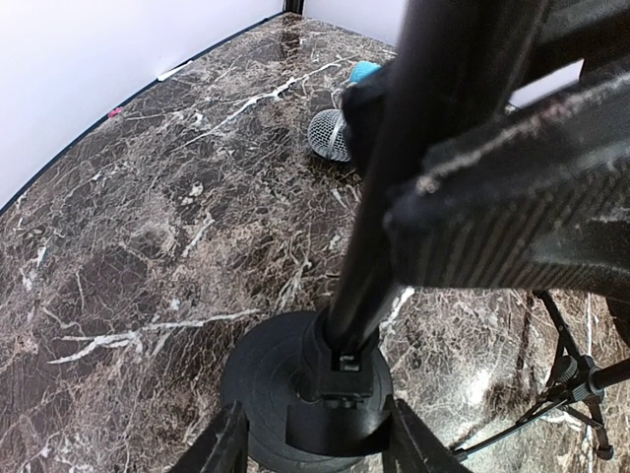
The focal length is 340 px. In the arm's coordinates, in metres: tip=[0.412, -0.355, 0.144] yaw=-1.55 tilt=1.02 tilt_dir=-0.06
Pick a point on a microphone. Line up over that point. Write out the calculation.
Microphone: at (327, 127)
Where the gripper would land: (314, 416)
Error right in the picture ≈ 0.027 m
Error up in the picture ≈ 0.242 m
Picture right, in the arm's axes = (cos(yaw), sin(yaw)) = (cos(-1.55), sin(-1.55)) = (0.021, -1.000)
Picture up, in the arm's axes = (-sin(yaw), cos(yaw)) = (1.000, 0.021)
Move = error right · picture right + error up · picture up = 0.027 · (0.021, -1.000) + 0.242 · (1.000, 0.021) = (0.243, -0.022) m
New position = tip + move = (0.412, -0.355) + (0.243, -0.022) = (0.655, -0.377) m
Distance to move = √(0.243² + (-0.022)²) = 0.244 m
Lined up already (within 0.02 m)? 0.244 ≥ 0.02, so no
